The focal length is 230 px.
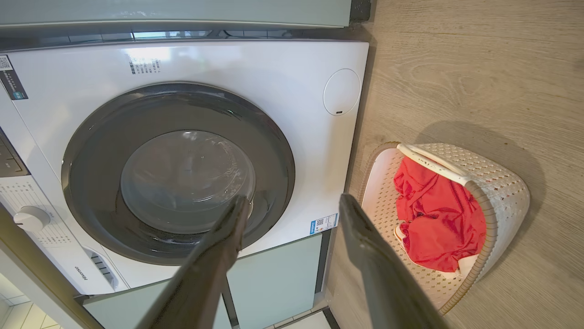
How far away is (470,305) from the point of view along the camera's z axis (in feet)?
1.40

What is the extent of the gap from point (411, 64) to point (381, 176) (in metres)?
0.26

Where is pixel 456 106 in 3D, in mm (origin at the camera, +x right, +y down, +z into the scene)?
(308, -106, 409)

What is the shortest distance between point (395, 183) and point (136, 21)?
22.70 inches

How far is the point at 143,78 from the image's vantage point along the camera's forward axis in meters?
0.41

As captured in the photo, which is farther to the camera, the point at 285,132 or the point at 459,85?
the point at 285,132

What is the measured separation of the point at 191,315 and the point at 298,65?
20.25 inches

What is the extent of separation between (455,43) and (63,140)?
2.430ft

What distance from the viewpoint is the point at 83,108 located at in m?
0.40

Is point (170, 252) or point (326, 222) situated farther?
point (326, 222)

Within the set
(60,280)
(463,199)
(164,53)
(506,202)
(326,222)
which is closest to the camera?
(506,202)

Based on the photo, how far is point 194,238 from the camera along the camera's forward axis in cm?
61.0

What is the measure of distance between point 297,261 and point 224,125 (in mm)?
635

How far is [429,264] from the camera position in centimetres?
43.7

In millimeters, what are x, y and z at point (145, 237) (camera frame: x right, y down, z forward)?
(-352, 181, 544)

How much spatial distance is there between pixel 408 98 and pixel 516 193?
28.4cm

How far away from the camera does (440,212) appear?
1.298 feet

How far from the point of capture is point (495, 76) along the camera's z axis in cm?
34.2

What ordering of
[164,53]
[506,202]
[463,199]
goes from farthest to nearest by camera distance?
[164,53] > [463,199] > [506,202]

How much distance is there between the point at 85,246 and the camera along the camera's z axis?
20.35 inches

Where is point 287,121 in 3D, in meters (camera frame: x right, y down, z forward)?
(-0.005, -0.103, 0.552)

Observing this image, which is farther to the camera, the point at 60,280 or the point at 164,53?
the point at 60,280

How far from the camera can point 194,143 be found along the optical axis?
0.51 meters
